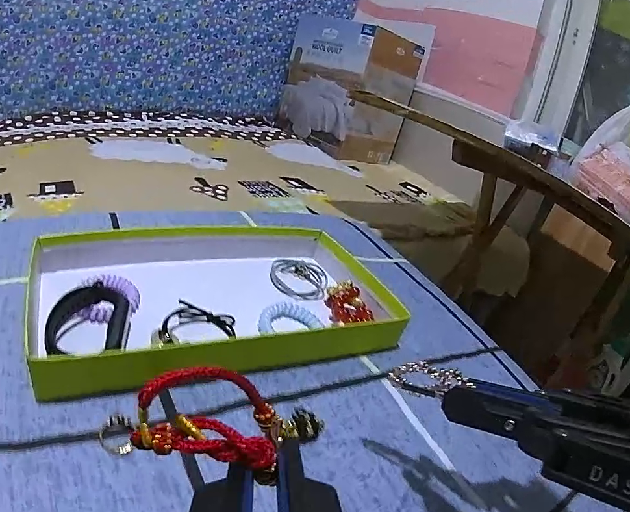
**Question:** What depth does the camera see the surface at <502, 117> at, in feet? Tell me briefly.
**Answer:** 4.1 feet, roughly.

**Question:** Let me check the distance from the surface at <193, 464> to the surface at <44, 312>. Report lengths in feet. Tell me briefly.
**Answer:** About 0.5 feet, straight-line.

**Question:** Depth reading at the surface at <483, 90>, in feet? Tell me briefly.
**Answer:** The depth is 4.3 feet.

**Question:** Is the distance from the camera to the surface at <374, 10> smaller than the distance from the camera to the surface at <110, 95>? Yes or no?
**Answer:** No

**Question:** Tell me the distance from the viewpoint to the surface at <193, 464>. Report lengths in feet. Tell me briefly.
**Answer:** Close to 0.6 feet.

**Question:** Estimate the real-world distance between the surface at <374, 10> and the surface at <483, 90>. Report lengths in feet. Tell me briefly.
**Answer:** ~2.1 feet

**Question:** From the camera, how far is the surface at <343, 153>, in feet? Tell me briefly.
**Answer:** Maybe 4.5 feet.

